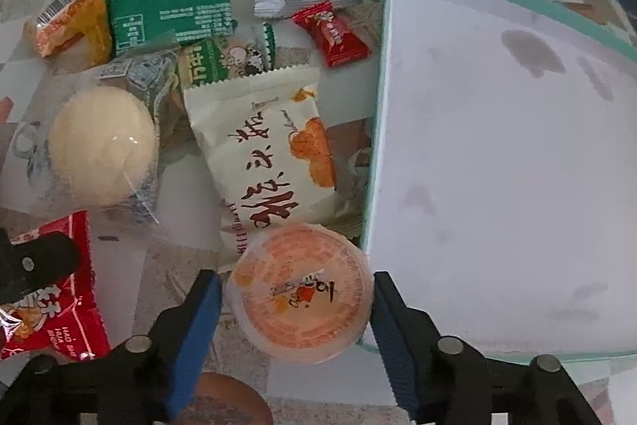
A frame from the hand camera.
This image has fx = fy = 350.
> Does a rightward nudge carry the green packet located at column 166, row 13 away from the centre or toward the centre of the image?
Toward the centre.
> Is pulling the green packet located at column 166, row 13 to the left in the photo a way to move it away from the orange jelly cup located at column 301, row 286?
Yes.
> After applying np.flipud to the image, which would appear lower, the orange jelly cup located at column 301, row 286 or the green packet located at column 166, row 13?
The green packet.
